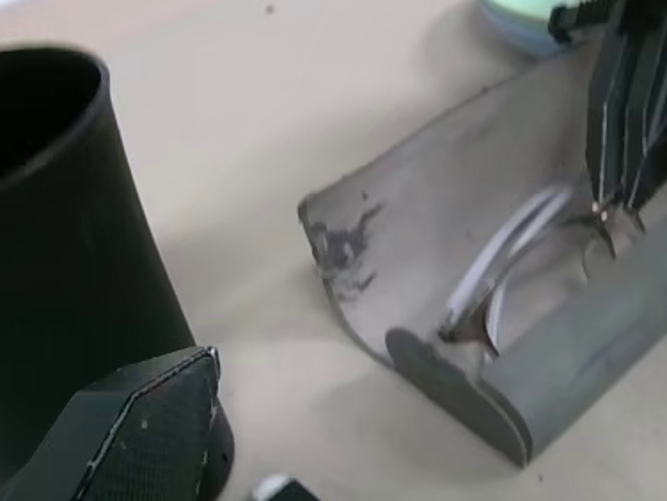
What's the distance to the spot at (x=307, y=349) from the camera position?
Around 24.0 cm.

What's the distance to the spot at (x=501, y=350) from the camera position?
Around 20.5 cm.

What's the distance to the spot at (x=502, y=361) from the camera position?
Around 18.6 cm.

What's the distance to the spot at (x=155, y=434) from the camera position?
Around 8.0 cm.

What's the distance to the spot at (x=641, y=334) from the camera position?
Around 19.9 cm.

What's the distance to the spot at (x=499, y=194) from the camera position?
Around 25.0 cm.

